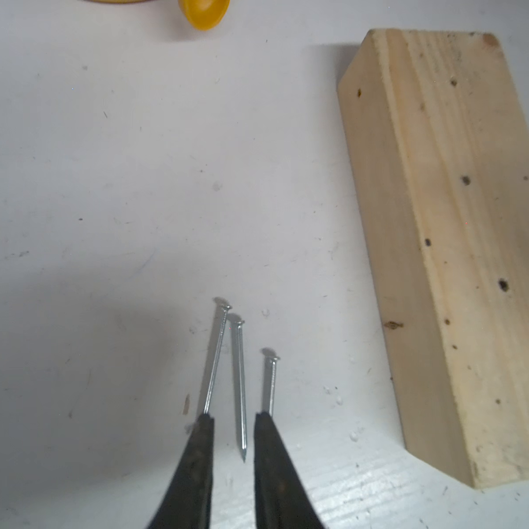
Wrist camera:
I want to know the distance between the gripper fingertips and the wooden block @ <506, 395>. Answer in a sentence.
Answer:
The straight-line distance between the gripper tips and the wooden block @ <506, 395> is 4.5 in.
